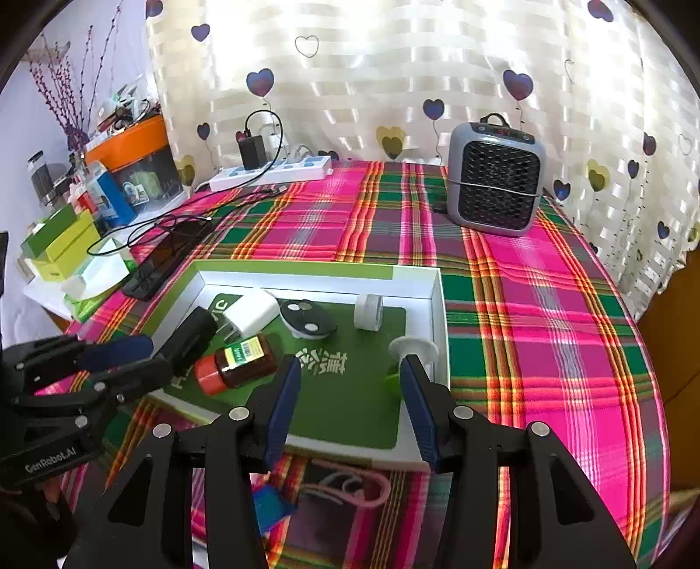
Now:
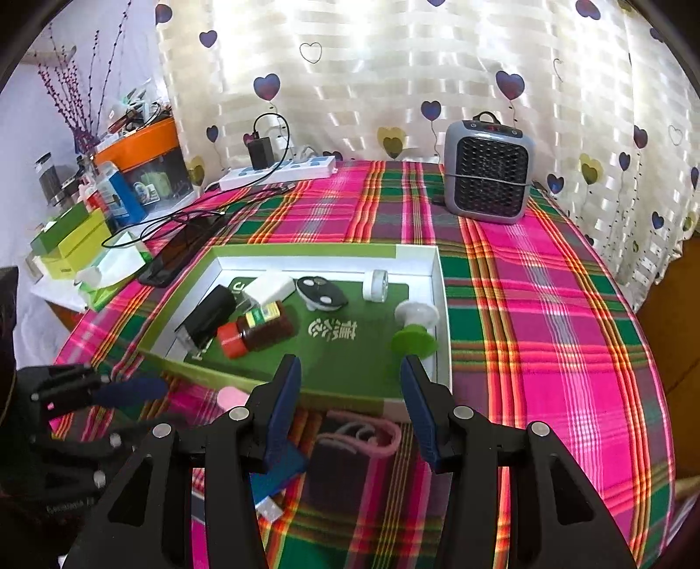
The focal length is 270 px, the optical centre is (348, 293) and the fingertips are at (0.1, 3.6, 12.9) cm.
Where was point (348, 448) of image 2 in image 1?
[333, 500]
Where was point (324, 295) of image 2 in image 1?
[310, 322]
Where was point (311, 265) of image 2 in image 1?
[299, 284]
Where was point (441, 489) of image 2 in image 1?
[435, 527]
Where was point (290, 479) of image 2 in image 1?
[274, 524]
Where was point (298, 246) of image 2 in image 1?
[285, 263]
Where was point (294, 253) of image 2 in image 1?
[280, 271]
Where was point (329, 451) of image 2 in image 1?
[312, 502]
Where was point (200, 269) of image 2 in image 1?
[182, 285]
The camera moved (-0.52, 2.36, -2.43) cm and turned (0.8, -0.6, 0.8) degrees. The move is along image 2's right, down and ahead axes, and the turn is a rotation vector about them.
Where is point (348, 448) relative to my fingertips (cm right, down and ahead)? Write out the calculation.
Same point in image 1: (333, 500)
Lens distortion: too large to triangulate
Estimated depth ≈ 13.6 cm
Right of the camera ≈ 0.0 cm
Down from the camera ≈ 8.9 cm
Offset = (right, down, depth) - fingertips = (0.0, 8.9, 13.6) - (0.1, 3.6, 12.9) = (-0.1, 5.3, 0.7) cm
Between the fingers? no
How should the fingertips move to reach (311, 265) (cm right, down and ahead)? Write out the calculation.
Same point in image 1: (299, 284)
Lens distortion: small
With the camera's turn undone = (299, 284) rotated by (-0.8, 0.6, -0.8) degrees = (302, 288)
Disparity in y = 288 - 265 = 23 px
Pixels from centre = 288 - 293 = -5 px
Depth = (focal length * move down - pixels from centre * move ahead) / disparity = (270 * 2.36 - (-5) * (-2.43)) / 23 = (637.2 - 12.15) / 23 = 625.05 / 23 = 27.2 cm
Right of the camera = (x - centre x) * depth / focal length = (311 - 348) * 27.2 / 270 = -3.7 cm
Down from the camera = (y - centre y) * depth / focal length = (265 - 293) * 27.2 / 270 = -2.8 cm
Offset = (right, down, depth) - fingertips = (-3.7, -2.8, 27.2) - (0.1, 3.6, 12.9) = (-3.8, -6.4, 14.3) cm
Between the fingers? no
